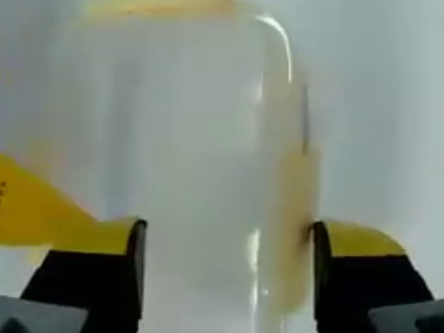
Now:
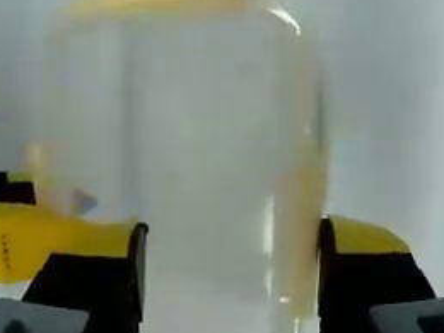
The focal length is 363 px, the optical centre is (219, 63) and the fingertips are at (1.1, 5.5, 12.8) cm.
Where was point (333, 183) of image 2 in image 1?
[324, 187]
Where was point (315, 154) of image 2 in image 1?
[301, 157]
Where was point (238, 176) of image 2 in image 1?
[230, 176]
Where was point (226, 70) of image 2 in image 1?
[218, 72]
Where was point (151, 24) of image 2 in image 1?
[146, 31]
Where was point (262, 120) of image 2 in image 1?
[250, 124]
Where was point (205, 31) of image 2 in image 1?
[199, 35]
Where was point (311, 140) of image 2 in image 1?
[298, 143]
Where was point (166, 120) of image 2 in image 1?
[161, 120]
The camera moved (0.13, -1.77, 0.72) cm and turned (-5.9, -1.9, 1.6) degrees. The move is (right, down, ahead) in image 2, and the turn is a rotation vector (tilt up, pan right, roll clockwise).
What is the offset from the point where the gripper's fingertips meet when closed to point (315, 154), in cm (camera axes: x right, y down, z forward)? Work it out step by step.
Match in image 1: (301, 157)
Lens distortion: small
Corrected for the turn = (301, 157) rotated by (5.9, 1.9, -1.6) degrees = (314, 116)
Parallax in y = 116 - 154 = -38 px
Pixels from centre = 116 - 63 = 53 px
Depth = (focal length × move down - pixels from centre × move ahead) / parallax = (363 × (-1.77) - 53 × 0.72) / (-38) = (-642.51 - 38.16) / (-38) = -680.67 / (-38) = 17.9 cm
Right of the camera ≈ 4.9 cm
Down from the camera ≈ 4.7 cm
Offset = (right, down, depth) - fingertips = (4.9, 4.7, 17.9) - (1.1, 5.5, 12.8) = (3.8, -0.8, 5.1) cm
If I closed now, would that point be between the fingertips? no
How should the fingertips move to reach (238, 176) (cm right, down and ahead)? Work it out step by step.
Match in image 1: (230, 176)
Lens distortion: small
Corrected for the turn = (230, 176) rotated by (5.9, 1.9, -1.6) degrees = (244, 136)
Parallax in y = 136 - 176 = -40 px
Pixels from centre = 136 - 63 = 73 px
Depth = (focal length × move down - pixels from centre × move ahead) / parallax = (363 × (-1.77) - 73 × 0.72) / (-40) = (-642.51 - 52.56) / (-40) = -695.07 / (-40) = 17.4 cm
Right of the camera ≈ 0.9 cm
Down from the camera ≈ 5.6 cm
Offset = (right, down, depth) - fingertips = (0.9, 5.6, 17.4) - (1.1, 5.5, 12.8) = (-0.2, 0.1, 4.6) cm
If I closed now, would that point be between the fingertips? no
